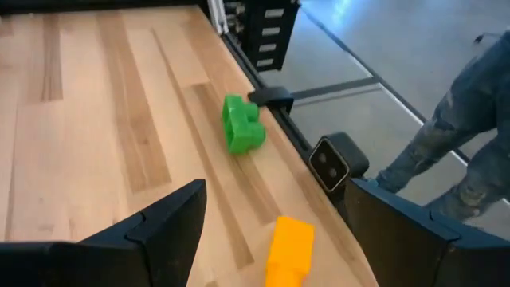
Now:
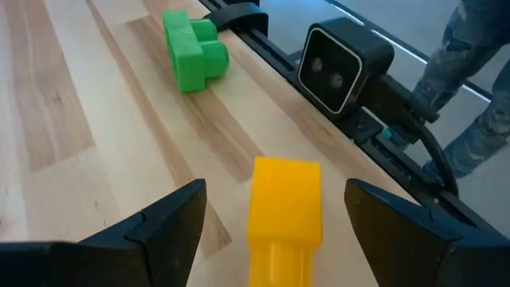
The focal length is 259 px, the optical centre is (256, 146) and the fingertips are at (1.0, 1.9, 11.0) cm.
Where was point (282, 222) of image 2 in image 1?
[289, 258]
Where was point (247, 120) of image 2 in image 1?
[271, 183]
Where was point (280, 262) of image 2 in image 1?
[284, 280]
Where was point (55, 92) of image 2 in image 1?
[144, 136]
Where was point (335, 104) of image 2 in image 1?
[330, 185]
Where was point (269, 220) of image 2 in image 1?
[283, 256]
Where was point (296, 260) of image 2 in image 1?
[293, 280]
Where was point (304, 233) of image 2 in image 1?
[300, 266]
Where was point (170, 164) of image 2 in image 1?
[220, 207]
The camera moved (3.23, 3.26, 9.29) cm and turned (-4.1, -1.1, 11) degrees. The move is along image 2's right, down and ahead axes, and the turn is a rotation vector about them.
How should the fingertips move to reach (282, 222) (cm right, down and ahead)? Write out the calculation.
Same point in image 1: (289, 258)
Lens distortion: small
Corrected for the turn = (289, 258) rotated by (4.1, 1.1, -11) degrees = (312, 229)
Disparity in x = 312 - 282 = 30 px
Pixels from centre = 312 - 256 = 56 px
Depth = (focal length × move right - pixels from centre × move ahead) / disparity = (259 × 3.23 - 56 × 9.29) / 30 = (836.57 - 520.24) / 30 = 316.33 / 30 = 10.5 cm
Right of the camera = (x - centre x) × depth / focal length = (282 - 256) × 10.5 / 259 = 1.1 cm
Down from the camera = (y - centre y) × depth / focal length = (222 - 146) × 10.5 / 259 = 3.1 cm
Offset = (right, down, depth) - fingertips = (1.1, 3.1, 10.5) - (1.0, 1.9, 11.0) = (0.1, 1.2, -0.5) cm
Is that point where the fingertips would close? maybe
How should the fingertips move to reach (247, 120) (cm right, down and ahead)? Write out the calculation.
Same point in image 1: (271, 183)
Lens distortion: small
Corrected for the turn = (271, 183) rotated by (4.1, 1.1, -11) degrees = (281, 160)
Disparity in y = 160 - 120 = 40 px
Pixels from centre = 160 - 146 = 14 px
Depth = (focal length × move down - pixels from centre × move ahead) / disparity = (259 × 3.26 - 14 × 9.29) / 40 = (844.34 - 130.06) / 40 = 714.28 / 40 = 17.9 cm
Right of the camera = (x - centre x) × depth / focal length = (247 - 256) × 17.9 / 259 = -0.6 cm
Down from the camera = (y - centre y) × depth / focal length = (120 - 146) × 17.9 / 259 = -1.8 cm
Offset = (right, down, depth) - fingertips = (-0.6, -1.8, 17.9) - (1.0, 1.9, 11.0) = (-1.6, -3.7, 6.9) cm
Is that point where the fingertips would close? no
